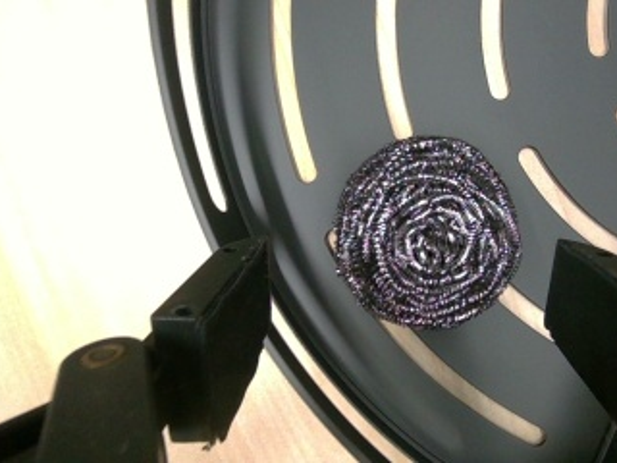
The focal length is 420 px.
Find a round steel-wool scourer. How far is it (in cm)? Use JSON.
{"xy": [429, 242], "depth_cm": 12.6}
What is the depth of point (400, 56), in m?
0.16
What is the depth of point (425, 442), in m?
0.17
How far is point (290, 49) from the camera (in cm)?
16.1
